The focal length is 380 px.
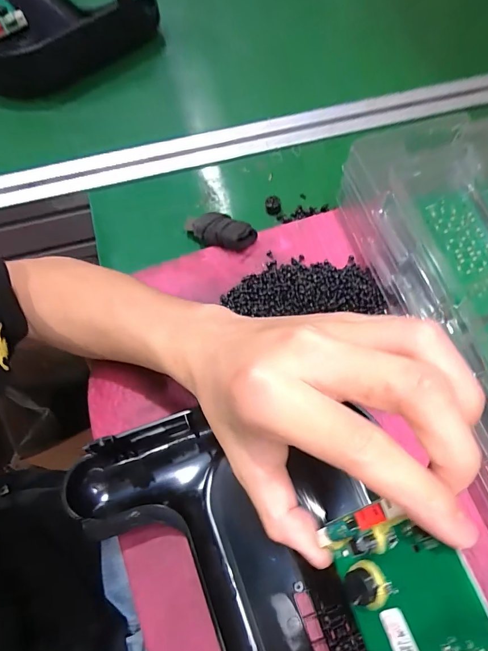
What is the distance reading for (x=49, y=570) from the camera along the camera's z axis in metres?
0.316

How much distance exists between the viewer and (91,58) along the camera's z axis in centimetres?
52.5

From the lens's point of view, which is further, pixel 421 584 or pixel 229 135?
pixel 229 135

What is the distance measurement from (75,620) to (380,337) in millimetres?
391

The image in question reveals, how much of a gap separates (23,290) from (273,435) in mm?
256

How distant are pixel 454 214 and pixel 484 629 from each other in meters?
0.294

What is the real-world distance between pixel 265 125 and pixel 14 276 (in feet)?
0.945

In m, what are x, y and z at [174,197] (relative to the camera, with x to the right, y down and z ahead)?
(-0.064, -0.110, 0.418)

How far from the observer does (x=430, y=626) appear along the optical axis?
0.104 metres

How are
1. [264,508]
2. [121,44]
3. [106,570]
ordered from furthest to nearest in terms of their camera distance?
[121,44], [106,570], [264,508]

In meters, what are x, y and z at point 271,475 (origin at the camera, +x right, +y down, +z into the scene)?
(0.012, 0.068, 0.153)

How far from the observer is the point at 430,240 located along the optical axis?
11.76 inches

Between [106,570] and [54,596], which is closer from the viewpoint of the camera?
[54,596]

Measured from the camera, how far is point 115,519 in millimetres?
231

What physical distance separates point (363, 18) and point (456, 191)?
3.091ft

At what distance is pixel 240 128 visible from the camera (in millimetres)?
455

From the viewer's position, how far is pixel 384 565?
12.3 centimetres

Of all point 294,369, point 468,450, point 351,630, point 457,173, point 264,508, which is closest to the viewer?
point 468,450

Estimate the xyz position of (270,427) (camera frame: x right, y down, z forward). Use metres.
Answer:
(0.009, 0.037, 0.124)

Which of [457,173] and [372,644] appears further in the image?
[457,173]

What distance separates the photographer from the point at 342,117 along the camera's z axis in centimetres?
44.9

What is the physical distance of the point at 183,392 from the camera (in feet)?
0.945

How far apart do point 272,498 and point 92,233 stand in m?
0.395
